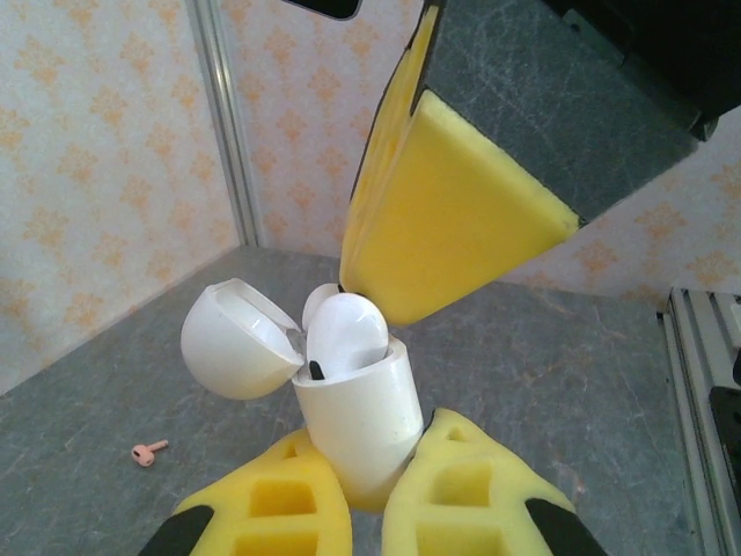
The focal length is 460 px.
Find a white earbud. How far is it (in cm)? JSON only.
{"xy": [349, 330], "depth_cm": 7.9}
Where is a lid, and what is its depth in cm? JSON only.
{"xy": [240, 353], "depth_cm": 7.0}
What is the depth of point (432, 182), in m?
0.076
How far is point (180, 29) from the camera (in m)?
0.715
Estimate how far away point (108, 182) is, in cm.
64.5
